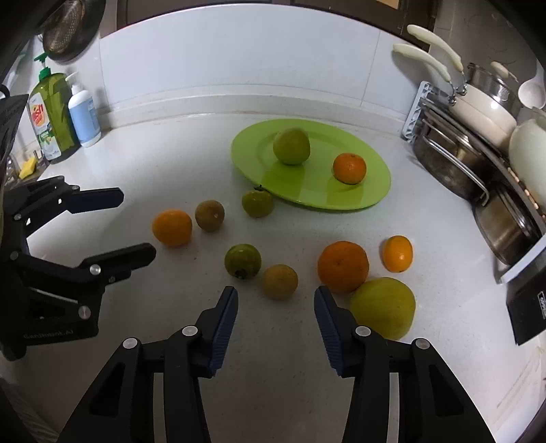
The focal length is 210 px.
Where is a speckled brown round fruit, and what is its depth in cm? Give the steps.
Position in the image: (209, 213)
Edges: (209, 200), (209, 232)
Size in pixels = 232 - 200 = 32 px
Real size: about 2.9 cm
Depth = focal length * real size / size in pixels = 210 * 2.9 / 32 = 19.0 cm
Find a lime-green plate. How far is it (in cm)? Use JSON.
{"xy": [310, 183], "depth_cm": 24.3}
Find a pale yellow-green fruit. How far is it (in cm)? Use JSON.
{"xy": [384, 303], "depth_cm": 11.8}
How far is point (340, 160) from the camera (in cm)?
23.8
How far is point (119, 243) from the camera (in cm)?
17.4
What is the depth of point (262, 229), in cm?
20.1
